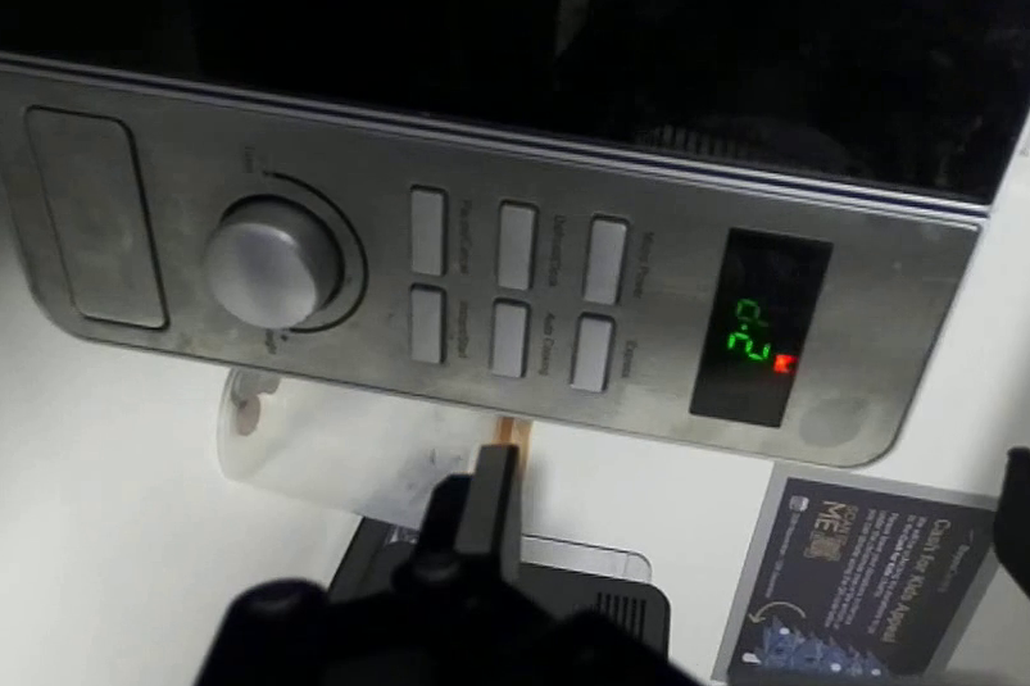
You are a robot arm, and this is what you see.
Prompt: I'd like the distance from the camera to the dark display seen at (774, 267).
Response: Close to 0.221m.

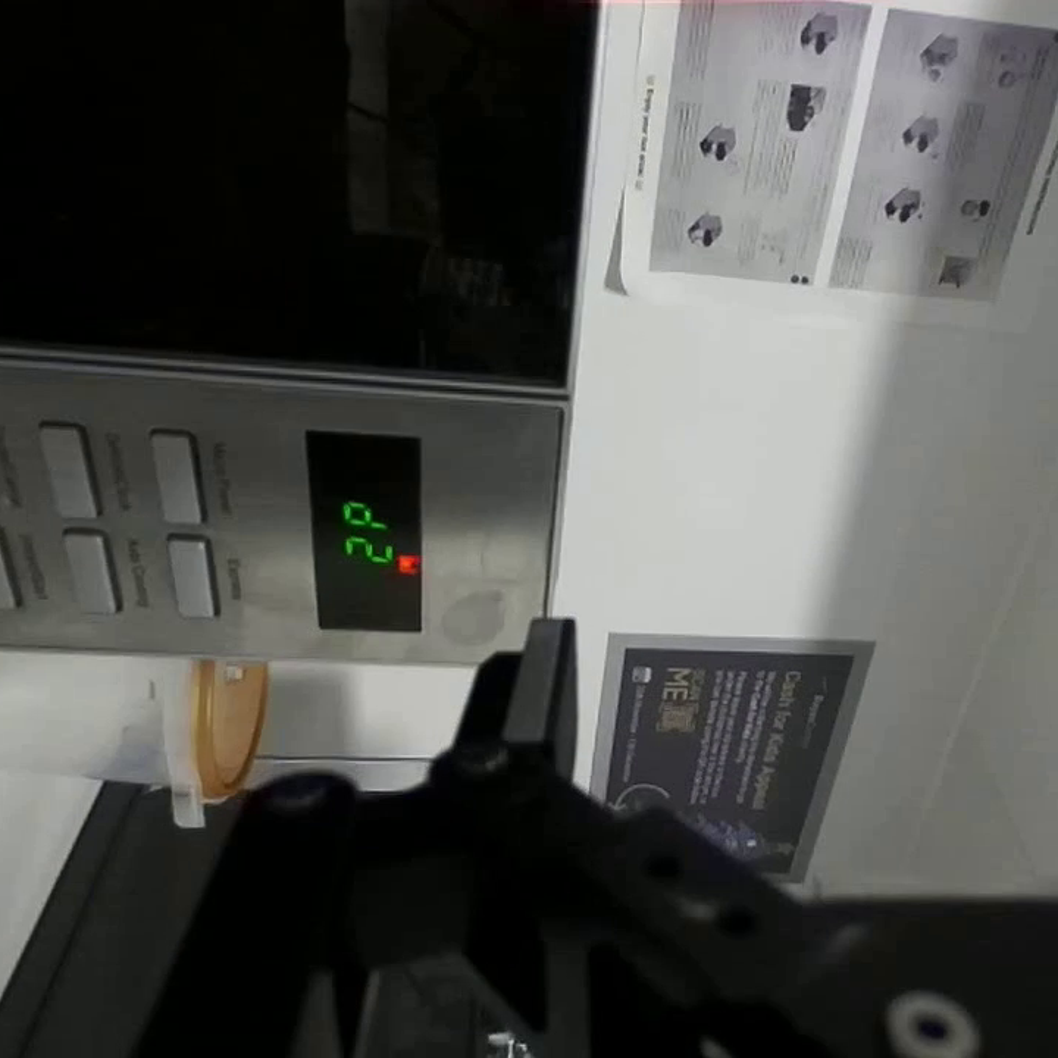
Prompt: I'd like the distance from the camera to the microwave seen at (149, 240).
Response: Close to 0.205m.

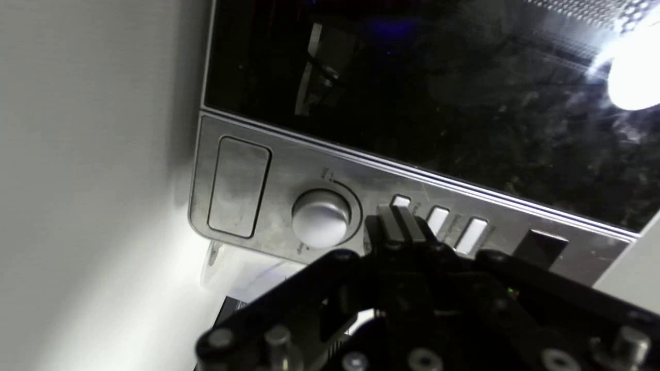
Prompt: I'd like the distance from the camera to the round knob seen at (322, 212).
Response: Close to 0.197m.

